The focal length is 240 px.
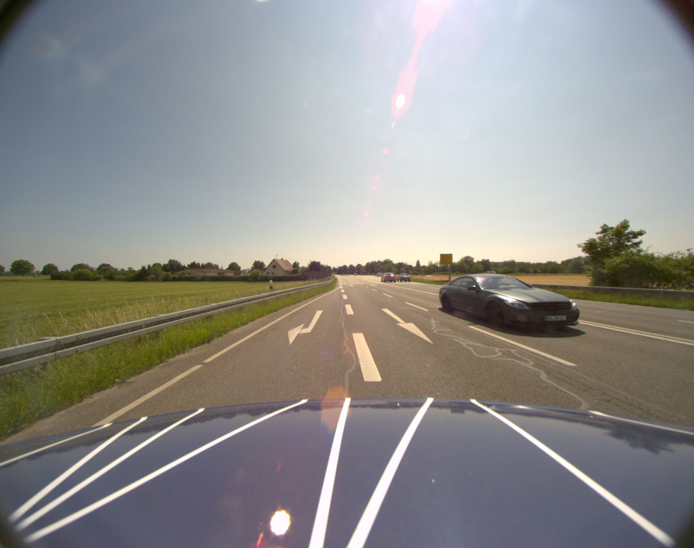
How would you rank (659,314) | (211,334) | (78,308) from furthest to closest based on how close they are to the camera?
(78,308)
(659,314)
(211,334)

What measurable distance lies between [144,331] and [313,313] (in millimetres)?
6353

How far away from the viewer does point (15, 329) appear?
37.4ft

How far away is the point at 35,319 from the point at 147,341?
57.0 feet

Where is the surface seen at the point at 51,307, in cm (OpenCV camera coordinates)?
(-2325, 240, 1906)

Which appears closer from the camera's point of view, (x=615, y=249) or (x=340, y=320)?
(x=340, y=320)

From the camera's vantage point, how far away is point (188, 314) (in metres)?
6.77

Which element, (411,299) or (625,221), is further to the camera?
(625,221)

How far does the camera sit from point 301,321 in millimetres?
8837

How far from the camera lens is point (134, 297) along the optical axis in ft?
85.1

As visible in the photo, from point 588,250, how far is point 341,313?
20487 millimetres

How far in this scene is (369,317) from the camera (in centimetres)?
935

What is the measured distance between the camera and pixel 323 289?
846 inches

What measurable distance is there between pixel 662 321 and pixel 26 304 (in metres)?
40.6

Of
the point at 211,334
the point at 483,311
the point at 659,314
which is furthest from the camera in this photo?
the point at 659,314

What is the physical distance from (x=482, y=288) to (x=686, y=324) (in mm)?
5736

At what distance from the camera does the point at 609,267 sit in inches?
643

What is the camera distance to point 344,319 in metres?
8.90

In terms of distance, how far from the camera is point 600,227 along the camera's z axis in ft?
61.6

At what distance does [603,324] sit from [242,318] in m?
11.3

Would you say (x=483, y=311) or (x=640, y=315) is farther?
(x=640, y=315)

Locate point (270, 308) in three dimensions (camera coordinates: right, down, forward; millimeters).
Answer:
(-3489, 1409, 10857)

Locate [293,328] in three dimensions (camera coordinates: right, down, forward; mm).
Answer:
(-1730, 1647, 7724)
